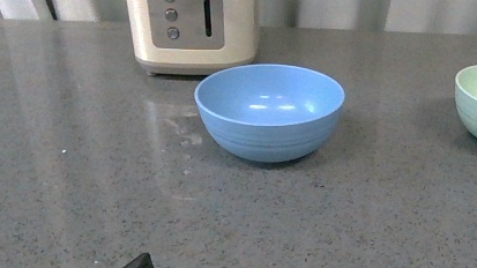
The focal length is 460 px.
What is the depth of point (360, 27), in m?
0.818
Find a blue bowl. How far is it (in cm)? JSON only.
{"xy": [270, 112], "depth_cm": 47.6}
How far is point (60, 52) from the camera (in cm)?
66.1
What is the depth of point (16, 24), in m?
0.770
